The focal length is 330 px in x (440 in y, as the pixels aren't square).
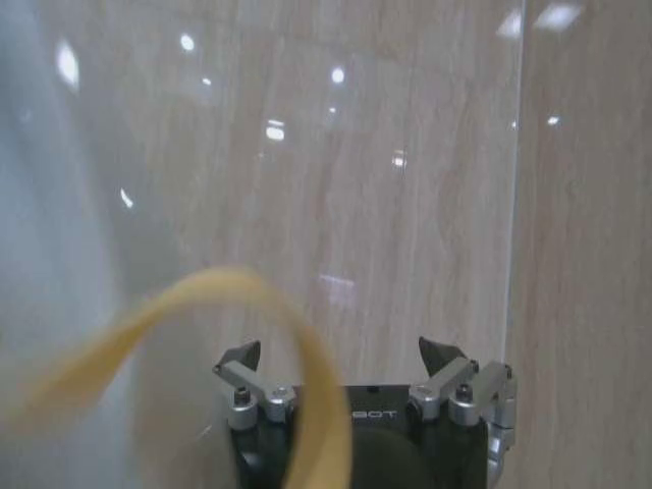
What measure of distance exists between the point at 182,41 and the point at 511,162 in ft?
1.85

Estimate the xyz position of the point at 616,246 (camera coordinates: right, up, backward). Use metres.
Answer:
(0.300, 0.002, -0.338)

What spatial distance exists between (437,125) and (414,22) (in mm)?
148

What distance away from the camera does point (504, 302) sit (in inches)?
20.18

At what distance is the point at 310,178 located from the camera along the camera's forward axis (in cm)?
52.0

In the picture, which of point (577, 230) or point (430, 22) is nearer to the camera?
point (577, 230)

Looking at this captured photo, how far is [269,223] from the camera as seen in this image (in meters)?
0.51

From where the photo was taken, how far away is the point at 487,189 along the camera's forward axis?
540 mm

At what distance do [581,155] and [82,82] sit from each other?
27.85 inches

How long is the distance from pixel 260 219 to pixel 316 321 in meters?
0.14

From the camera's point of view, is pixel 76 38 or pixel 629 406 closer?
pixel 629 406

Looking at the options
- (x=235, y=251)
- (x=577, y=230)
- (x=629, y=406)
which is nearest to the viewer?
(x=629, y=406)

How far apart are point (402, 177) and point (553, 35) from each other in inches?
10.57

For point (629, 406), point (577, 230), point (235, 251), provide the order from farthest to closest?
point (235, 251) > point (577, 230) > point (629, 406)

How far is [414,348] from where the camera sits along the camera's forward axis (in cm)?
49.4

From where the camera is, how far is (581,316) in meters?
0.37

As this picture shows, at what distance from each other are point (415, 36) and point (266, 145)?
29.8cm

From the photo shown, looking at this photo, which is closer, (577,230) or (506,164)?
(577,230)

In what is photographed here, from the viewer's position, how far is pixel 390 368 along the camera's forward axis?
1.597 feet

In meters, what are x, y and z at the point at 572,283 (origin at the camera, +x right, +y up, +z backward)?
(0.292, -0.032, -0.389)

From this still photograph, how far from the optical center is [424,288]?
1.669 feet

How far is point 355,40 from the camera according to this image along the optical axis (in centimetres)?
56.2

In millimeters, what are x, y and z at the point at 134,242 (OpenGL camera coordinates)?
(-275, 6, -467)
